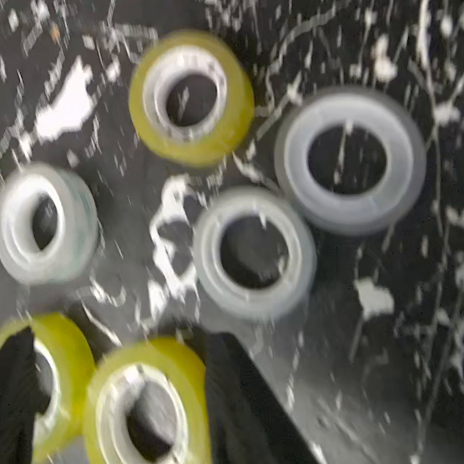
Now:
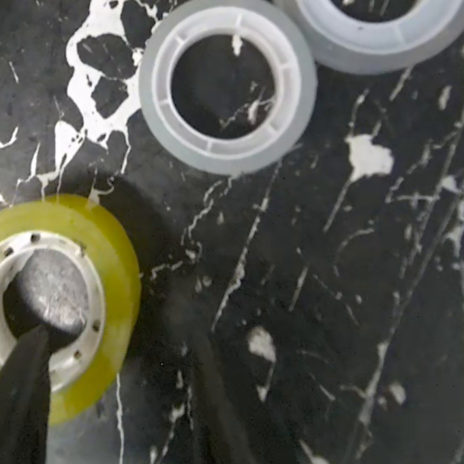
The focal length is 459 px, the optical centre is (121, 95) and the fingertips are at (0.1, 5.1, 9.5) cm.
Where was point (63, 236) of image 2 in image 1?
[156, 369]
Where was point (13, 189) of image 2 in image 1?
[126, 334]
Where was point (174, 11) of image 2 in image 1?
[214, 200]
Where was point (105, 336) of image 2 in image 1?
[189, 445]
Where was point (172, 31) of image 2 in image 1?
[212, 217]
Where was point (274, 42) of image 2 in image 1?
[281, 219]
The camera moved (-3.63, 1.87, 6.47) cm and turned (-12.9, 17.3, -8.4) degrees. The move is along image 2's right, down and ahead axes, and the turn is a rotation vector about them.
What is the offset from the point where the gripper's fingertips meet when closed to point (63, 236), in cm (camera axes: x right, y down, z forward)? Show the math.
Same point in image 1: (156, 369)
Lens distortion: small
Corrected for the turn = (156, 369) rotated by (12.9, -17.3, 8.4) degrees = (-12, 242)
Parallax in x = -12 − 63 = -75 px
Pixels from centre = -12 − 121 = -133 px
Depth = (focal length × move right − pixels from centre × move ahead) ÷ parallax = (459 × (-3.63) − (-133) × 6.47) ÷ (-75) = (-1666.17 − (-860.51)) ÷ (-75) = -805.66 ÷ (-75) = 10.7 cm
Right of the camera ≈ -1.4 cm
Down from the camera ≈ 3.1 cm
Offset = (right, down, depth) − fingertips = (-1.4, 3.1, 10.7) − (0.1, 5.1, 9.5) = (-1.5, -2.0, 1.2) cm
Is that point where the fingertips would close? no
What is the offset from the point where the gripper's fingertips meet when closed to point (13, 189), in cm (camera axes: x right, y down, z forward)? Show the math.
Same point in image 1: (126, 334)
Lens distortion: small
Corrected for the turn = (126, 334) rotated by (12.9, -17.3, 8.4) degrees = (-38, 211)
Parallax in x = -38 − 13 = -51 px
Pixels from centre = -38 − 121 = -159 px
Depth = (focal length × move right − pixels from centre × move ahead) ÷ parallax = (459 × (-3.63) − (-159) × 6.47) ÷ (-51) = (-1666.17 − (-1028.73)) ÷ (-51) = -637.44 ÷ (-51) = 12.5 cm
Right of the camera ≈ -2.9 cm
Down from the camera ≈ 2.4 cm
Offset = (right, down, depth) − fingertips = (-2.9, 2.4, 12.5) − (0.1, 5.1, 9.5) = (-3.0, -2.7, 3.0) cm
Is that point where the fingertips would close? no
